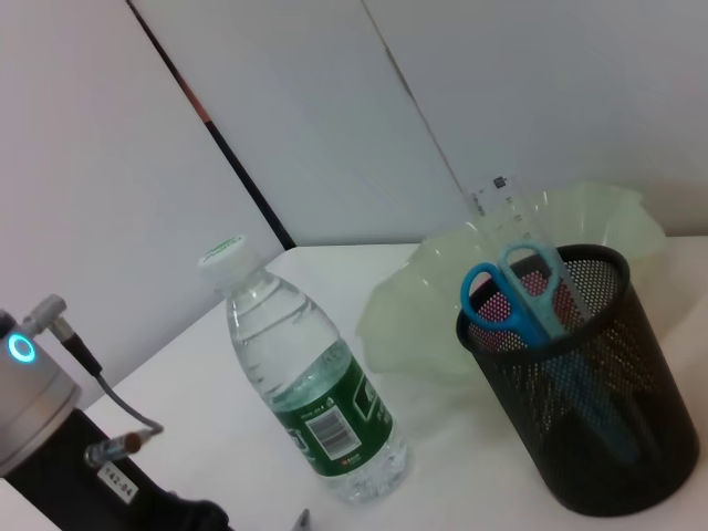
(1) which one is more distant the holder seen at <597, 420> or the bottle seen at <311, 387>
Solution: My answer is the bottle.
